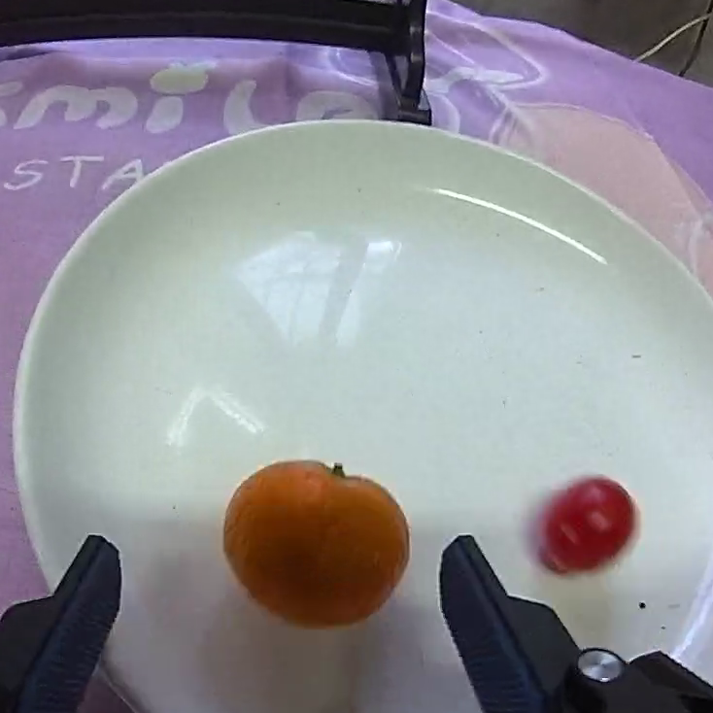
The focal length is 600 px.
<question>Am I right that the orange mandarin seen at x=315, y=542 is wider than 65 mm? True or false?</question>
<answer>false</answer>
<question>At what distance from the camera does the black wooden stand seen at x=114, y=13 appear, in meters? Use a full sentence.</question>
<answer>From the lens, the black wooden stand seen at x=114, y=13 is about 0.274 m away.</answer>
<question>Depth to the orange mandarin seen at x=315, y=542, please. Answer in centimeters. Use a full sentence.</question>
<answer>From where the picture was taken, the orange mandarin seen at x=315, y=542 is about 12.8 cm away.</answer>
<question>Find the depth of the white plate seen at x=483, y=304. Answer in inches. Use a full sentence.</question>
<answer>The estimated depth of the white plate seen at x=483, y=304 from the camera is 8.6 in.</answer>
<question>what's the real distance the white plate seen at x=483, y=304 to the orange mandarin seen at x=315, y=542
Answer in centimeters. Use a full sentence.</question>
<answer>The estimated distance from the orange mandarin seen at x=315, y=542 to the white plate seen at x=483, y=304 is 13.3 cm.</answer>
